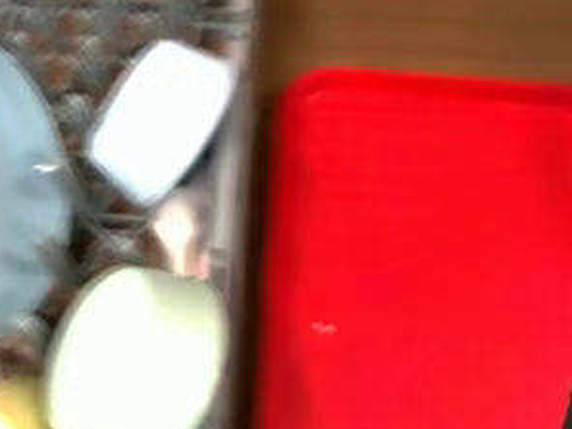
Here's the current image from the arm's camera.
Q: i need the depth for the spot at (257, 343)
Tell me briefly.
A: The spot at (257, 343) is at a depth of 45.1 cm.
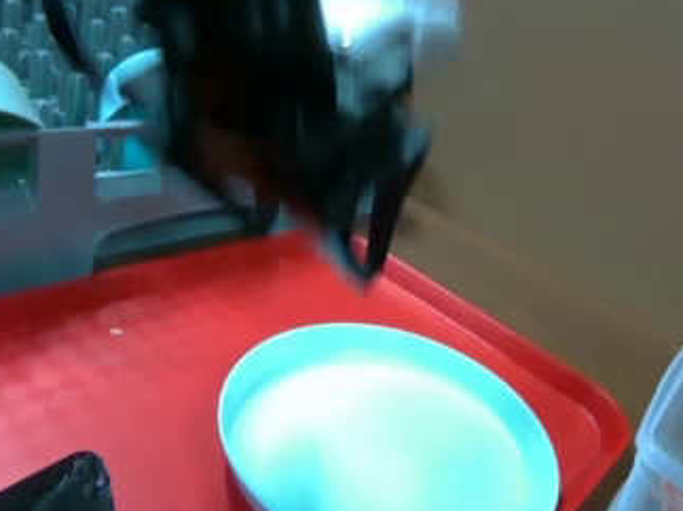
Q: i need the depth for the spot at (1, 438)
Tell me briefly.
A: The spot at (1, 438) is at a depth of 33.8 cm.
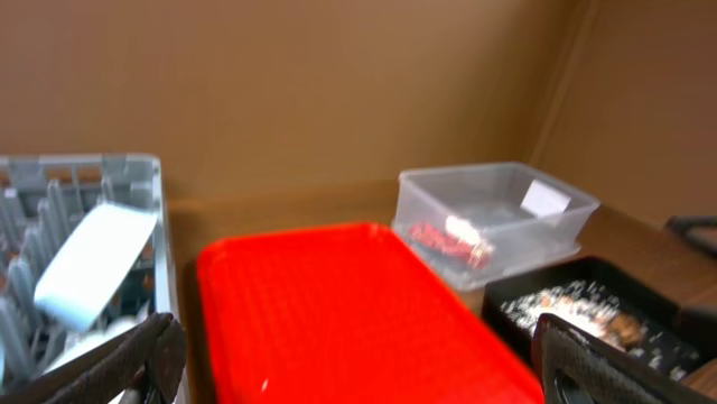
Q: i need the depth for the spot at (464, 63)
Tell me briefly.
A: The spot at (464, 63) is at a depth of 76.4 cm.
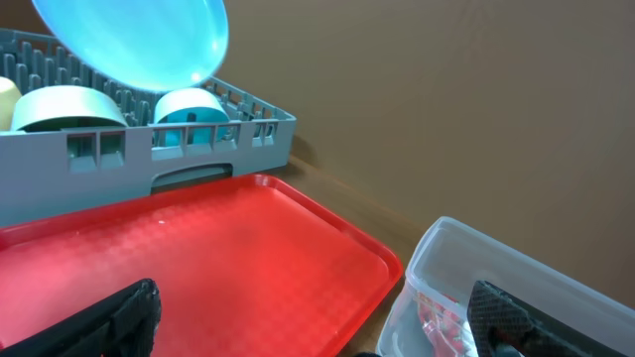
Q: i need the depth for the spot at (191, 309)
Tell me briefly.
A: The spot at (191, 309) is at a depth of 30.1 cm.
